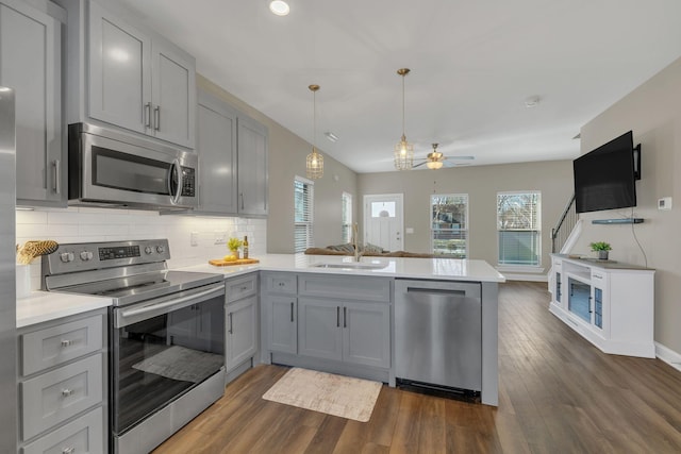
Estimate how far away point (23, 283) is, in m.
1.52
